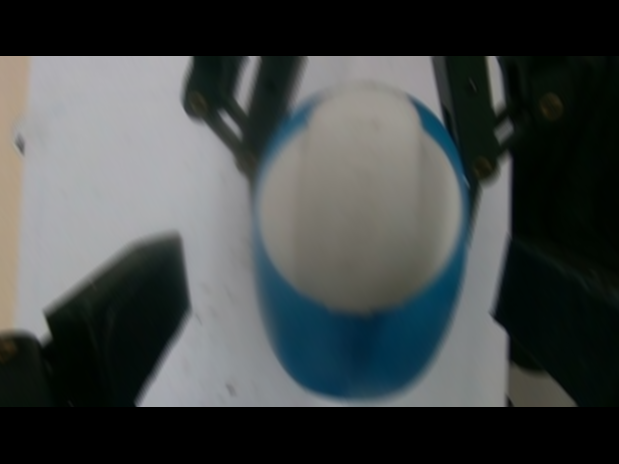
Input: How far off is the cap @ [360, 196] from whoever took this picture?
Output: 53 millimeters.
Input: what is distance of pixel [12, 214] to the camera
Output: 387 millimeters.
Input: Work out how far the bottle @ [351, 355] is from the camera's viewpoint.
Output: 75 millimeters.
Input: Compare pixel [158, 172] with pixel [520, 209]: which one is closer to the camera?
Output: Pixel [158, 172].
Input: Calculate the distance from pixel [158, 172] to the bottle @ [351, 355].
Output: 342 millimeters.
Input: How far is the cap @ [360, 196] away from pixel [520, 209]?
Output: 441 millimeters.
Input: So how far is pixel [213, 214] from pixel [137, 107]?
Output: 143 millimeters.
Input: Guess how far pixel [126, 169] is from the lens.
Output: 365 millimeters.
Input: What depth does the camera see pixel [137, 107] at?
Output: 367 millimeters.
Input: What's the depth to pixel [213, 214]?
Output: 352 millimeters.
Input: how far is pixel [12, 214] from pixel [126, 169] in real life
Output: 151 millimeters.
